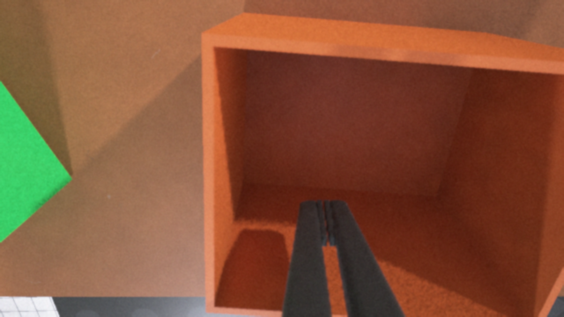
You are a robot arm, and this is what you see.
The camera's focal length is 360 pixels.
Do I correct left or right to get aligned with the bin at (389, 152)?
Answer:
right
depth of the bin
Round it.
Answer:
around 18 centimetres
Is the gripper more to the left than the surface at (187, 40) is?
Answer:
no
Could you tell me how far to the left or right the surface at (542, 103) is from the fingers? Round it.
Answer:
right: 7 centimetres
